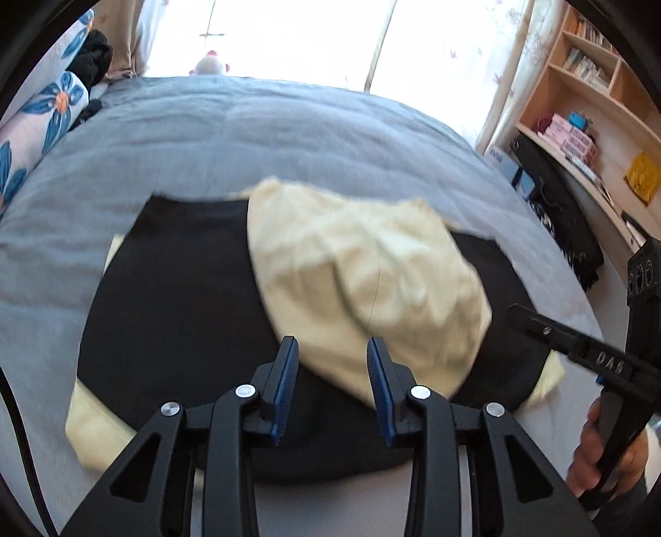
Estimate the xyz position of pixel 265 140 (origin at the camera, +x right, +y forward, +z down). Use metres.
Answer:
(-0.114, 0.398, -0.251)

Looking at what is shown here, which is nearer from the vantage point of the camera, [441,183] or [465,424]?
[465,424]

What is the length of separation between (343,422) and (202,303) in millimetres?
144

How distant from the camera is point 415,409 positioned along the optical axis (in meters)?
0.071

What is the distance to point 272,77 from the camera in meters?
0.820

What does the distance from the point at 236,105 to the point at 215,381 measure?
1.991ft

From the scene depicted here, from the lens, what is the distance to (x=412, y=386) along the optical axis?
3.23 inches

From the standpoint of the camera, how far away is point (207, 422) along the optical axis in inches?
2.52

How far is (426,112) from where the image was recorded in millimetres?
1010

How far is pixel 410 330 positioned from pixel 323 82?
1.144 metres

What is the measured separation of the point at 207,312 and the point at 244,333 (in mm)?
36

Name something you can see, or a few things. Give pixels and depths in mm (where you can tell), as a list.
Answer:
- small plush (211, 64)
- bookshelf (591, 91)
- bed (256, 132): 407 mm

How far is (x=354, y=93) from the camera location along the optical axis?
2.670ft

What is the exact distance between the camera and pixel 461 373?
0.187 metres

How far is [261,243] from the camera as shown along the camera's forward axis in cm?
21.2

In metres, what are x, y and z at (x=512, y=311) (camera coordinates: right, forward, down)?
(0.134, 0.150, 0.023)

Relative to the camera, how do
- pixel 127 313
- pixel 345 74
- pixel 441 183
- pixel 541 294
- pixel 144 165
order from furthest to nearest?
1. pixel 345 74
2. pixel 441 183
3. pixel 541 294
4. pixel 144 165
5. pixel 127 313

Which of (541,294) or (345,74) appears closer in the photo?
(541,294)
